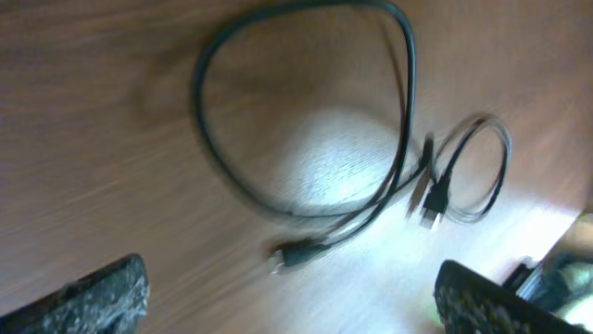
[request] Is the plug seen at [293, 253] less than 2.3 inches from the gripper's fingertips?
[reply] no
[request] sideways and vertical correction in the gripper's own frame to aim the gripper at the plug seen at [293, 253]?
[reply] 0.1 inches to the left, 3.1 inches down
